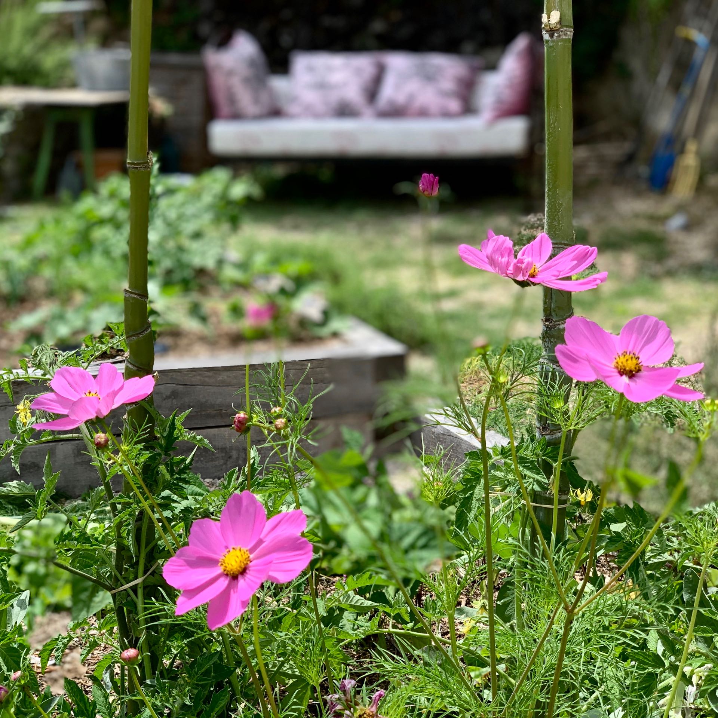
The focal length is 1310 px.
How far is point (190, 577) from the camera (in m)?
2.277
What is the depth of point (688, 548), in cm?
249.0
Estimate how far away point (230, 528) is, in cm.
229.8
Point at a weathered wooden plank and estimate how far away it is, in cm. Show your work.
Location: (452, 440)
Endpoints: (419, 436), (505, 445)
Apparent span = sqrt((505 - 419)**2 + (445 - 436)**2) = 86 px
Actual span ~ 16.9 cm
Depth = focal length * actual span / apparent span = 1310 * 16.9 / 86 = 257.4 cm
